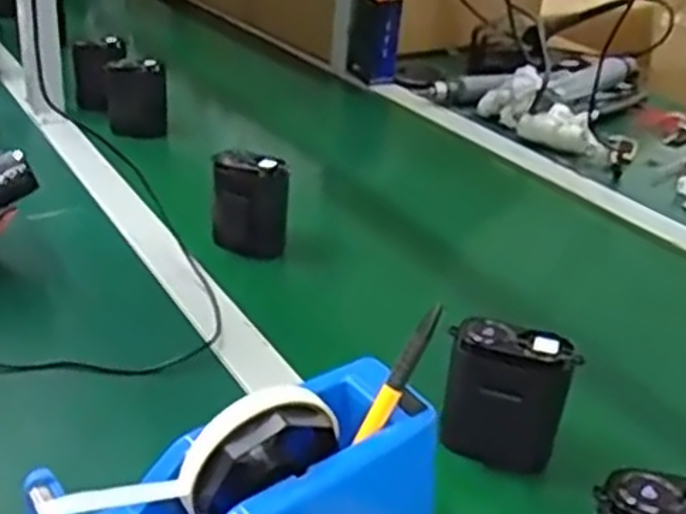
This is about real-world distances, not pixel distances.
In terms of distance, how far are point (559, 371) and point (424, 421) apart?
12.8cm

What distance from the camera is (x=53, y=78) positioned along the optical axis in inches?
40.95

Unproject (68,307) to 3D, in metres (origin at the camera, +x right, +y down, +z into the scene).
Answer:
(-0.277, 0.051, 0.832)

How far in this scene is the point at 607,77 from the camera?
3.882 feet

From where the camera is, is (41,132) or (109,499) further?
(41,132)

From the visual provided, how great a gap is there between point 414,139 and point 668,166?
33.9 centimetres

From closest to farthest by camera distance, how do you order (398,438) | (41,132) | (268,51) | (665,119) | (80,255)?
(398,438), (80,255), (41,132), (665,119), (268,51)

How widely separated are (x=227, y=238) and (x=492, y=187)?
451 millimetres

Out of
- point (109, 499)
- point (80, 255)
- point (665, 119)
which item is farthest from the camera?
point (665, 119)

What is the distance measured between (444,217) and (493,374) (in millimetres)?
663

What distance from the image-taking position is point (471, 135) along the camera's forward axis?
3.536 ft

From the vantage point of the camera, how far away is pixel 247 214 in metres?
0.735

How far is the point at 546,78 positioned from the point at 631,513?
0.762 meters

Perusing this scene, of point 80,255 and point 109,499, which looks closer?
point 109,499

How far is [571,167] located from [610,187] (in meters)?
0.049

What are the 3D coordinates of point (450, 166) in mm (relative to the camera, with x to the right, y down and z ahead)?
(138, -119, 1166)

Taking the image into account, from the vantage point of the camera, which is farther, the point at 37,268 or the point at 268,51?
the point at 268,51

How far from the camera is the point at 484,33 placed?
1.328m

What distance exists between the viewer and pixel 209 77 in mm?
1764

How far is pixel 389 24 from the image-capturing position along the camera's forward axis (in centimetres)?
120.3

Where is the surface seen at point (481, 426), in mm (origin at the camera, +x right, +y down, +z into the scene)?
(81, 103, 526)

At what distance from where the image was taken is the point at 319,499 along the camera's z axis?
38.7 cm

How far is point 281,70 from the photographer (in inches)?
69.06
